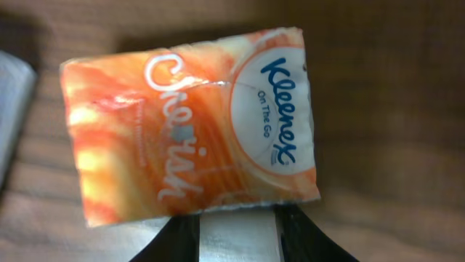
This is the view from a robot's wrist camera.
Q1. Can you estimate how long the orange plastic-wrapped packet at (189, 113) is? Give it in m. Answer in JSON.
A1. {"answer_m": 0.074}

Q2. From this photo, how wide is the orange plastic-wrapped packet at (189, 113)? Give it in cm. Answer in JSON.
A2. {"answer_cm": 5.1}

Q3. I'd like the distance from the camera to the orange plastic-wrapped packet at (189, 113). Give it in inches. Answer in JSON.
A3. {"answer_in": 2.8}

